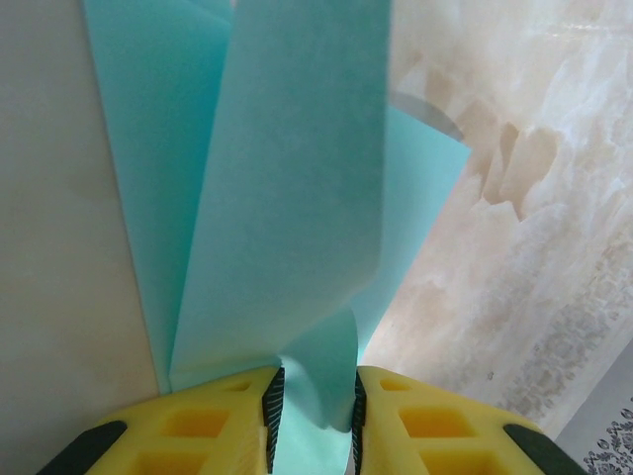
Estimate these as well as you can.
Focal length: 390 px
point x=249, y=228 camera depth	64mm
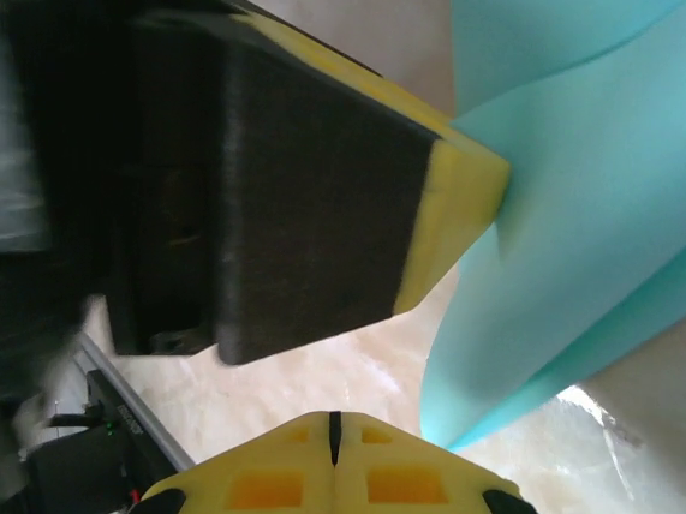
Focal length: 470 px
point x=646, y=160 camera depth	89mm
